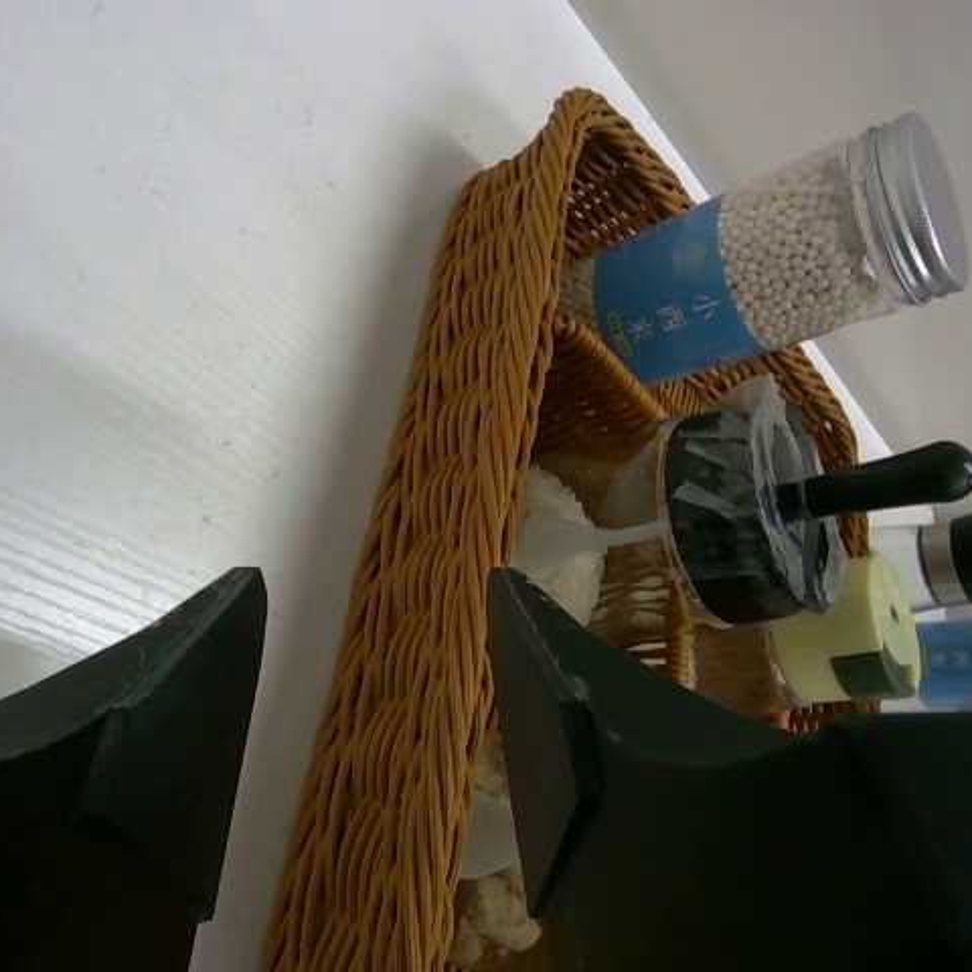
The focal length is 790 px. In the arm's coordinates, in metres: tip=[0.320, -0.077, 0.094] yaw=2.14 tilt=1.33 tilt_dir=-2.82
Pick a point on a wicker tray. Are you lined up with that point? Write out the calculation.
Wicker tray: at (515, 379)
Spot straight below the gripper: (158, 638)
Gap right in the picture ≈ 0.068 m
Gap up in the picture ≈ 0.074 m
Picture right, in the arm's axes = (cos(yaw), sin(yaw)) = (cos(2.14), sin(2.14)) = (-0.539, 0.842)
Picture up, in the arm's axes = (-sin(yaw), cos(yaw)) = (-0.842, -0.539)
Move = gap right · picture right + gap up · picture up = 0.068 · (-0.539, 0.842) + 0.074 · (-0.842, -0.539) = (-0.099, 0.017) m
Target = tip + move = (0.320, -0.077) + (-0.099, 0.017) = (0.221, -0.060) m
Length of the move = √((-0.099)² + 0.017²) = 0.100 m
Lined up (within 0.02 m)? 0.100 ≥ 0.02, so no
